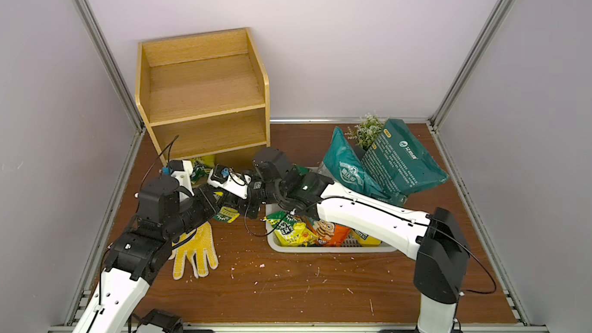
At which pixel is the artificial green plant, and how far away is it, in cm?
(365, 133), 96.4 cm
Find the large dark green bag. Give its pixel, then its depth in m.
(398, 163), 0.775 m
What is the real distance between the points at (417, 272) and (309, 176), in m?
0.244
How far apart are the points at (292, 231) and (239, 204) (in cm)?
23.2
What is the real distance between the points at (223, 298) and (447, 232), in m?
0.584
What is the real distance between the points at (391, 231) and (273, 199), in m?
0.248
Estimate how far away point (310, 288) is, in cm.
84.2
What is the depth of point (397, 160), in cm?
77.9
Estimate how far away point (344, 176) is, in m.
0.783
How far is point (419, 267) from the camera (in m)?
0.470
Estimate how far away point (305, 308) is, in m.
0.812
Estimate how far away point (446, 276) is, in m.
0.457
